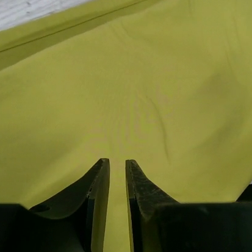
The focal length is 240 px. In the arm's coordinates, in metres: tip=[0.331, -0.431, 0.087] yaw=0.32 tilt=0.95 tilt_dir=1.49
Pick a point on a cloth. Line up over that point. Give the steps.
Cloth: pixel (142, 78)
Where the gripper would land: (89, 155)
Error right in the picture ≈ 0.051 m
Error up in the picture ≈ 0.065 m
Picture right, in the arm's axes = (cos(yaw), sin(yaw)) = (cos(0.32), sin(0.32)) = (0.949, 0.315)
Picture up, in the arm's axes = (-sin(yaw), cos(yaw)) = (-0.315, 0.949)
Move = error right * picture right + error up * picture up = 0.051 * (0.949, 0.315) + 0.065 * (-0.315, 0.949) = (0.028, 0.078) m
Goal = tip + move = (0.331, -0.431) + (0.028, 0.078) = (0.359, -0.353) m
Length of the move = sqrt(0.028^2 + 0.078^2) = 0.083 m
Lined up already (within 0.02 m)? 0.083 >= 0.02, so no
